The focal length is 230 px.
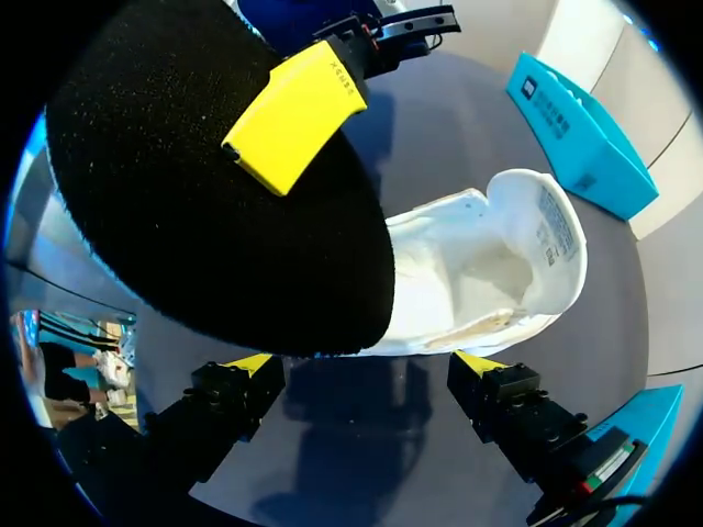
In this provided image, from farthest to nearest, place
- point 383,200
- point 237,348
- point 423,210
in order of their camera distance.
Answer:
1. point 383,200
2. point 237,348
3. point 423,210

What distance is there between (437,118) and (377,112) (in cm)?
10.2

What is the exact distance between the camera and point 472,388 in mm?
78

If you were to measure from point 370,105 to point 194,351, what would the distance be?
1.432 ft

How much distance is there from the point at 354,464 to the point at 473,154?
1.375ft

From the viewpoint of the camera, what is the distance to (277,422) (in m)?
0.178

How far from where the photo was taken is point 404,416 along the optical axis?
0.183 meters

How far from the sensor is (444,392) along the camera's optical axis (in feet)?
0.626

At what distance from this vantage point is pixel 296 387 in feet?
0.625

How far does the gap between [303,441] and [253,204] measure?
0.223 metres

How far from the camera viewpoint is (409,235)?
154 mm

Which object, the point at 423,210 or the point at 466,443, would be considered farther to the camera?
the point at 466,443

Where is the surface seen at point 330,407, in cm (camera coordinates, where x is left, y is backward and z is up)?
(3.4, -18.5, -12.7)

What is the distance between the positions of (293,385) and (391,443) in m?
0.109

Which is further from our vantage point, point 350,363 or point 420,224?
point 350,363

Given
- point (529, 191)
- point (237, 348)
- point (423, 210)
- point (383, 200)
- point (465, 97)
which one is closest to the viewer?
point (529, 191)

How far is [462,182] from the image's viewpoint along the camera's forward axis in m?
0.267

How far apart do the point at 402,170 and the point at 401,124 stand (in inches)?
4.10

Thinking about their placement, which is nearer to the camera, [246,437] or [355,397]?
[246,437]

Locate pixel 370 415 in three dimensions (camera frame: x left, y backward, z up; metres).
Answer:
(-0.004, -0.184, -0.134)

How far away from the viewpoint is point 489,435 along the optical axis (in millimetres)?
58

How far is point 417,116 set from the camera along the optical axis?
12.26 inches

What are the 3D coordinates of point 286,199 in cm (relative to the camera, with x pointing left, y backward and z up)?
(2.0, -5.2, 1.7)
